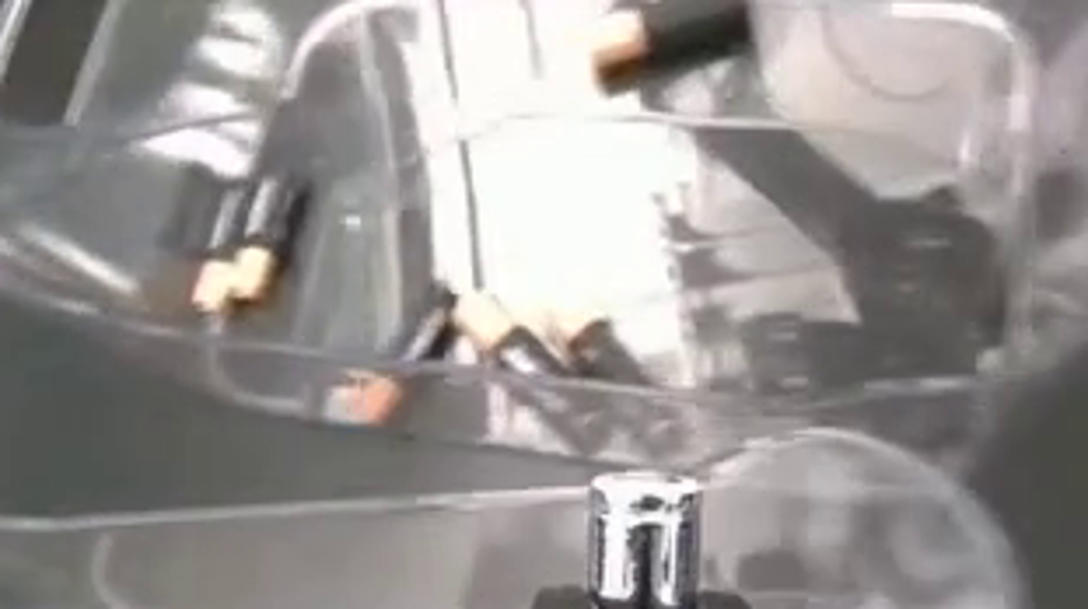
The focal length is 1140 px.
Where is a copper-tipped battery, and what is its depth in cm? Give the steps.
Location: (662, 33)
Opposite edges: (592, 55), (750, 7)
Size in the image = √((750 − 592)² + (55 − 7)²) = 165 px
Physical size ≈ 4.9 cm
Depth = focal length × physical size / size in the image = 1140 × 4.9 / 165 = 33.9 cm
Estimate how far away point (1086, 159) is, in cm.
30.7
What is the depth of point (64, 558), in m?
0.346
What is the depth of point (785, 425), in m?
0.296
